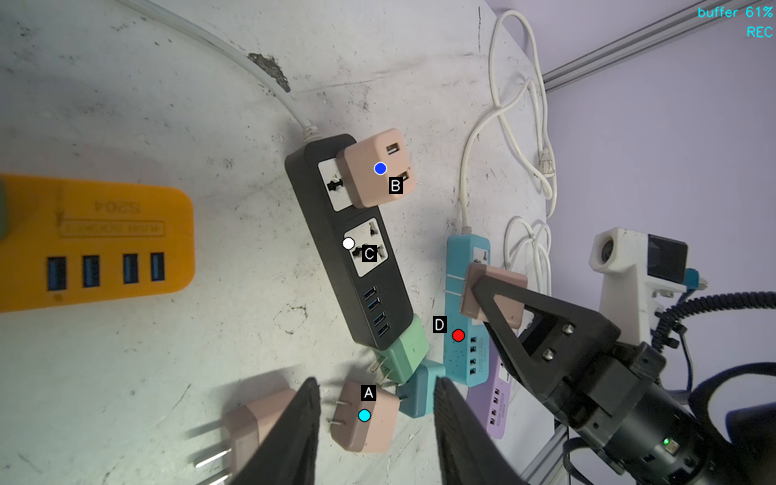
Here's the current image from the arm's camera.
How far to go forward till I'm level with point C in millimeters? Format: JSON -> {"estimate_mm": 119}
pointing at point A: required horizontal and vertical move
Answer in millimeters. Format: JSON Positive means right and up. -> {"right_mm": -12, "up_mm": -118}
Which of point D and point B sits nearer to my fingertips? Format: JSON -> {"estimate": "point B"}
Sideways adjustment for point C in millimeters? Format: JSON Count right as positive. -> {"right_mm": -23}
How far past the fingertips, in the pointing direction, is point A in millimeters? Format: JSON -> {"estimate_mm": 68}
